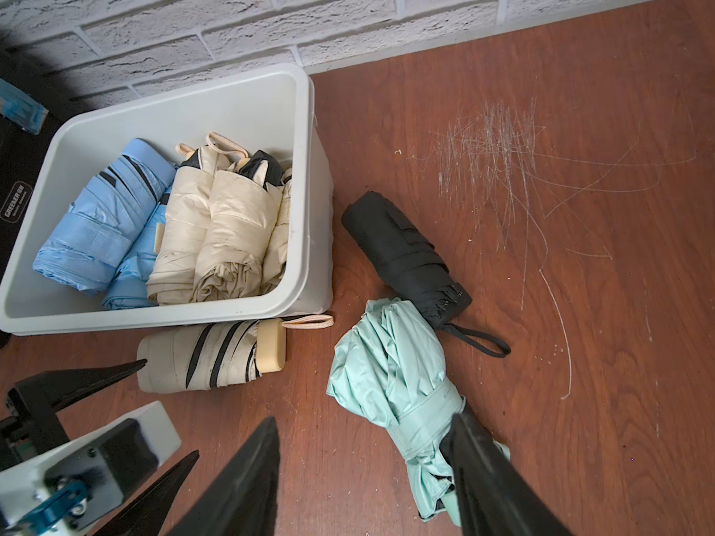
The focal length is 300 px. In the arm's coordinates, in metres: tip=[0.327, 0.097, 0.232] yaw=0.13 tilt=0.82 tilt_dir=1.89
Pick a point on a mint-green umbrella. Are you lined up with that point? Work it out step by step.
Mint-green umbrella: pixel (390, 371)
Going straight down, the gripper lands at: (410, 400)
Error right in the image ≈ -0.015 m
Error up in the image ≈ 0.021 m
Image right, in the arm's axes = (cos(yaw), sin(yaw)) = (cos(0.13), sin(0.13)) = (0.992, 0.130)
Image up, in the arm's axes = (-sin(yaw), cos(yaw)) = (-0.130, 0.992)
Move = error right × image right + error up × image up = -0.015 × (0.992, 0.130) + 0.021 × (-0.130, 0.992) = (-0.018, 0.019) m
New position = tip + move = (0.327, 0.097) + (-0.018, 0.019) = (0.309, 0.116) m
Distance to move = √((-0.018)² + 0.019²) = 0.026 m
Lined up (within 0.02 m)? 0.026 ≥ 0.02, so no
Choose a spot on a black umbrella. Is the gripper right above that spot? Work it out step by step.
Black umbrella: pixel (399, 250)
Going straight down, the gripper lands at: (410, 400)
Error right in the image ≈ -0.006 m
Error up in the image ≈ 0.128 m
Image right, in the arm's axes = (cos(yaw), sin(yaw)) = (cos(0.13), sin(0.13)) = (0.992, 0.130)
Image up, in the arm's axes = (-sin(yaw), cos(yaw)) = (-0.130, 0.992)
Move = error right × image right + error up × image up = -0.006 × (0.992, 0.130) + 0.128 × (-0.130, 0.992) = (-0.023, 0.126) m
New position = tip + move = (0.327, 0.097) + (-0.023, 0.126) = (0.304, 0.223) m
Distance to move = √((-0.023)² + 0.126²) = 0.128 m
Lined up (within 0.02 m)? 0.128 ≥ 0.02, so no
